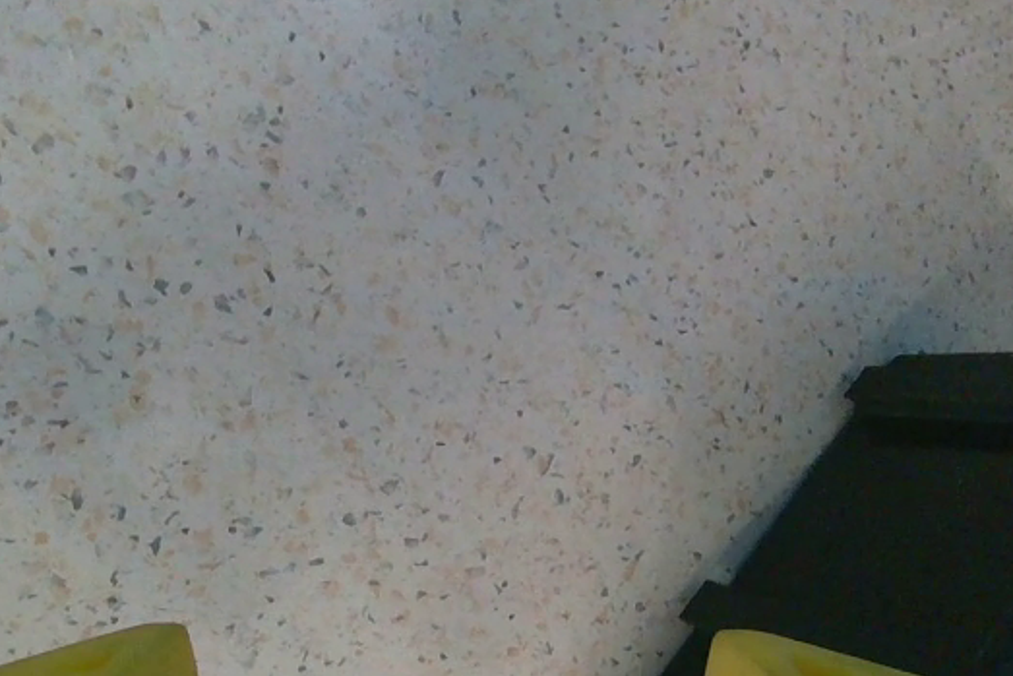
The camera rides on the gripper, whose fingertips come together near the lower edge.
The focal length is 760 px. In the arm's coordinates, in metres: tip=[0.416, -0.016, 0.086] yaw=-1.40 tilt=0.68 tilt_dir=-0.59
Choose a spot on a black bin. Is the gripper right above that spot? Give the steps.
Black bin: at (920, 527)
Spot straight below the gripper: (277, 555)
Gap right in the picture: about 0.147 m
Gap up in the picture: about 0.000 m
Picture right, in the arm's axes = (cos(yaw), sin(yaw)) = (cos(-1.40), sin(-1.40)) = (0.170, -0.985)
Picture up, in the arm's axes = (-sin(yaw), cos(yaw)) = (0.985, 0.170)
Move = gap right * picture right + gap up * picture up = 0.147 * (0.170, -0.985) + 0.000 * (0.985, 0.170) = (0.025, -0.145) m
Goal = tip + move = (0.416, -0.016) + (0.025, -0.145) = (0.441, -0.161) m
Distance to move = sqrt(0.025^2 + (-0.145)^2) = 0.147 m
Lined up (within 0.02 m)? 0.147 >= 0.02, so no
